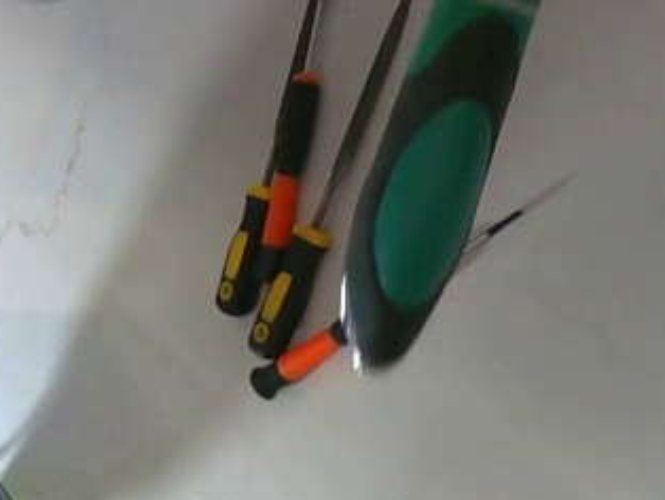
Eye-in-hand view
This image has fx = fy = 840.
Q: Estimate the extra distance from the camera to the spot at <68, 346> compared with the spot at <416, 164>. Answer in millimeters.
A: 371
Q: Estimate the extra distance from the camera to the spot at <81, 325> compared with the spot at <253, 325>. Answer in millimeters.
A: 107
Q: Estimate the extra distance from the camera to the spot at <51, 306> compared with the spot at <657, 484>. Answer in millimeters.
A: 239
